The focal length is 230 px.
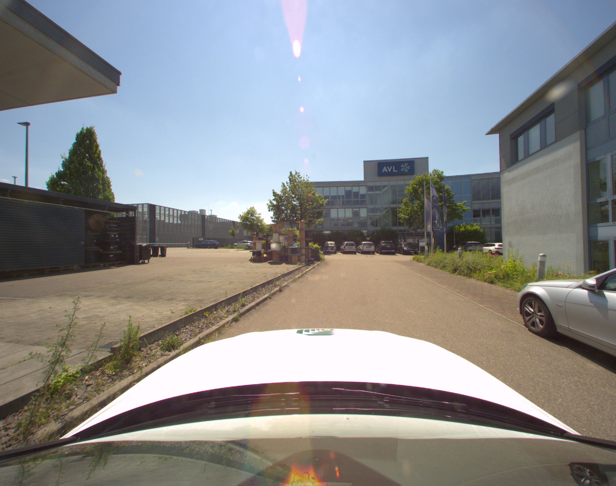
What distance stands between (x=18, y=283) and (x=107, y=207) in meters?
5.33

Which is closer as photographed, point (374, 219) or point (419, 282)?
point (419, 282)

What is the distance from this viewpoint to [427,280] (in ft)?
29.1

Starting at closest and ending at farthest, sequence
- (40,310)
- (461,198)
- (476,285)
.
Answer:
1. (40,310)
2. (476,285)
3. (461,198)

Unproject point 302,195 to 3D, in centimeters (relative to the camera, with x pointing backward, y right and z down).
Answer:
(-2747, -119, -539)

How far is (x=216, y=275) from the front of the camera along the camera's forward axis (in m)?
9.71

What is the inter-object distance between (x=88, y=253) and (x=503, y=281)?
740 inches

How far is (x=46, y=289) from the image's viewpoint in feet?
23.2

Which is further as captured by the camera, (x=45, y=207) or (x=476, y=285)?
(x=45, y=207)

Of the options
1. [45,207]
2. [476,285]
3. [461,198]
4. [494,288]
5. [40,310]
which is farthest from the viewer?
[461,198]

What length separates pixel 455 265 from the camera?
1078cm

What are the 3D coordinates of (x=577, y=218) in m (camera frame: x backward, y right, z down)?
(-10.03, 11.52, -1.01)

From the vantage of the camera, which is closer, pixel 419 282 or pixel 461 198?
pixel 419 282

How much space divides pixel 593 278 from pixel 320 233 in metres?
31.8

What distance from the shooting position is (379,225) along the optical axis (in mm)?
39368

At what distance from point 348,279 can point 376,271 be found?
116 inches

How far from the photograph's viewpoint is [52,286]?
24.6 ft

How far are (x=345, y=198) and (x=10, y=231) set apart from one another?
113ft

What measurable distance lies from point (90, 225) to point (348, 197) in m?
37.8

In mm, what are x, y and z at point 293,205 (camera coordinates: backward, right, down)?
(-27217, -2184, -4219)

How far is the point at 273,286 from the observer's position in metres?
7.71

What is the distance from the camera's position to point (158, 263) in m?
15.2

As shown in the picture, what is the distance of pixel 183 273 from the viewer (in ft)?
34.1
